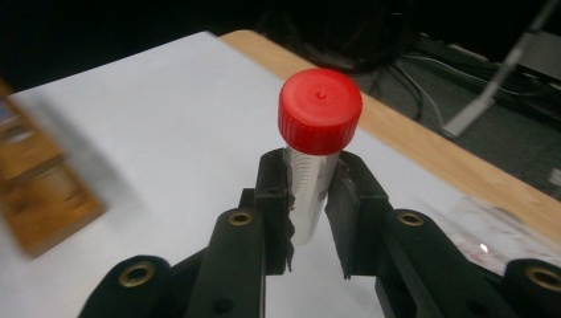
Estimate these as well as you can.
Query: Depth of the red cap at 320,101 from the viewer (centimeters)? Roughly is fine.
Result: About 6 centimeters.
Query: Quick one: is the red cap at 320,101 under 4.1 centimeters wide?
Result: Yep.
